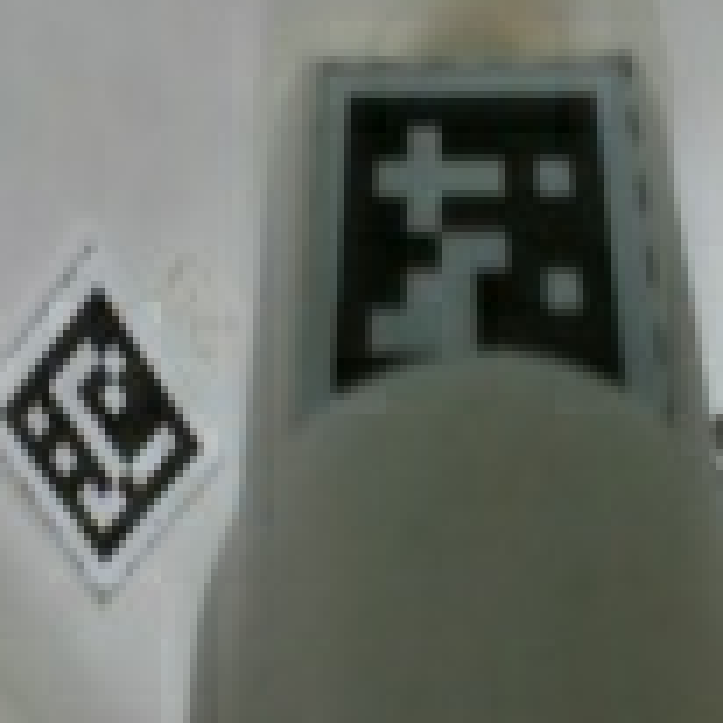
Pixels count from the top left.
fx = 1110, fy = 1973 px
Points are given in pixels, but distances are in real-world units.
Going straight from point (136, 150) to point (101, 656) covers 2.0 in.
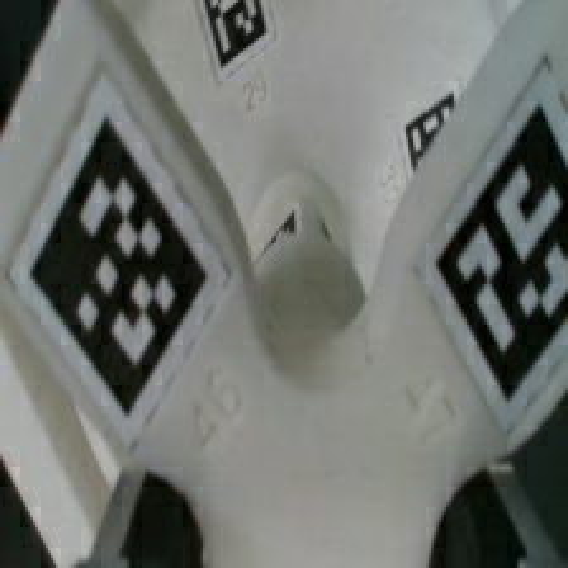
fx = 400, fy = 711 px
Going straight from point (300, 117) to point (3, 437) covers 5.6 in.
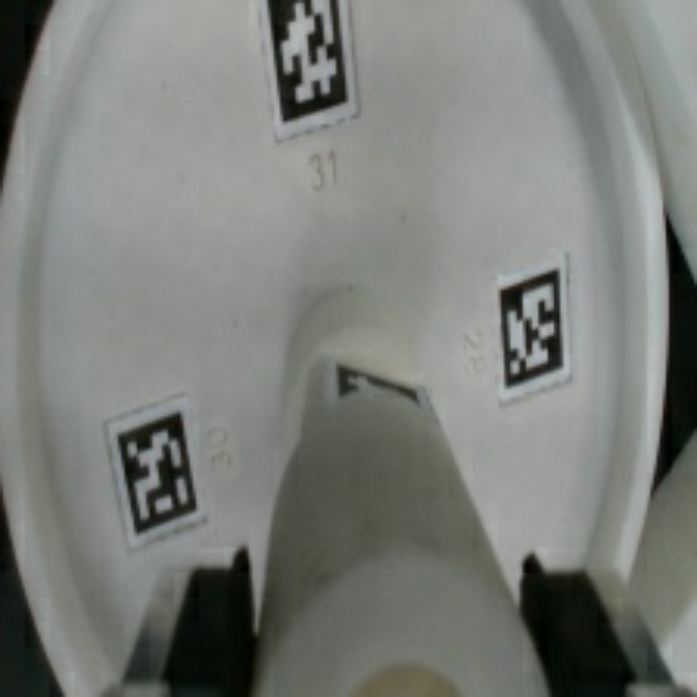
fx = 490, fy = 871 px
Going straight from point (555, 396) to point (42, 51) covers 6.4 in.
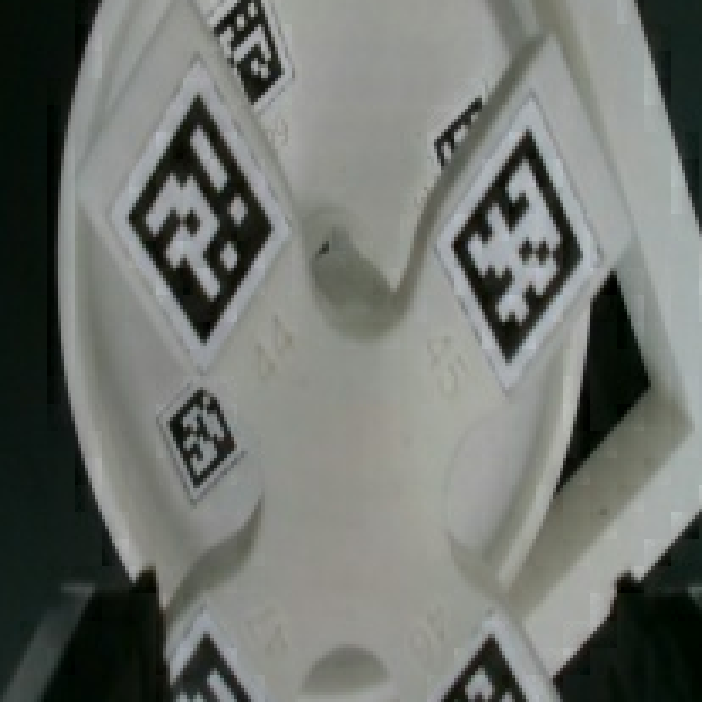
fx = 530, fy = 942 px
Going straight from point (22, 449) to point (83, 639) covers 7.2 in.
